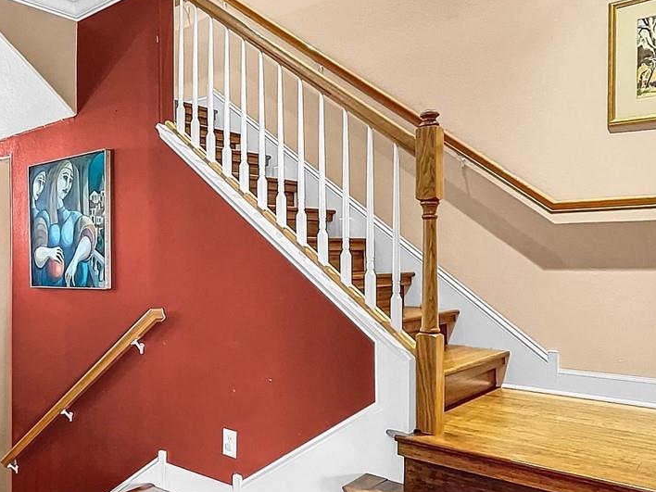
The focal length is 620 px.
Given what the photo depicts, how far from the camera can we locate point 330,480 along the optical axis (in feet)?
8.69

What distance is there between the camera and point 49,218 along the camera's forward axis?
3831 mm

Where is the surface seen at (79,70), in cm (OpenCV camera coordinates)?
(-160, -113, 371)

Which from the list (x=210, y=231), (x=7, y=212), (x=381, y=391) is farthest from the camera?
(x=7, y=212)

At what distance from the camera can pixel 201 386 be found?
309 centimetres

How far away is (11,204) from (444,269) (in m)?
3.04

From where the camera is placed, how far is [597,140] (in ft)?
10.4

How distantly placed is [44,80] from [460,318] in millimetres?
2741

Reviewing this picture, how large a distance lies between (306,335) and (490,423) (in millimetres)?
780

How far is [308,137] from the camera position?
3.76m

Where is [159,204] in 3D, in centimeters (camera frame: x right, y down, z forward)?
(-95, -23, 330)

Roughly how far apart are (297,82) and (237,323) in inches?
52.8

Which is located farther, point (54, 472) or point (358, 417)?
point (54, 472)

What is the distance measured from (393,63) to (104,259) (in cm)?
199

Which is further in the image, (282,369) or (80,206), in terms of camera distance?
(80,206)

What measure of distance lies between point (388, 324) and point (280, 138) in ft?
3.02

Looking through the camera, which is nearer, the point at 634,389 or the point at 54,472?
the point at 634,389

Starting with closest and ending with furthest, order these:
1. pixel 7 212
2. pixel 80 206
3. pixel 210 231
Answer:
pixel 210 231, pixel 80 206, pixel 7 212

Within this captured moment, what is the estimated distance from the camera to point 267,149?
12.7 feet

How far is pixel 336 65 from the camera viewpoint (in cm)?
366

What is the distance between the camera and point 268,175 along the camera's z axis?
3.76m

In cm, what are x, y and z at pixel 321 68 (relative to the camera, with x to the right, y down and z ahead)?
(-8, -104, 374)

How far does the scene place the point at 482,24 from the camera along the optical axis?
11.1 feet
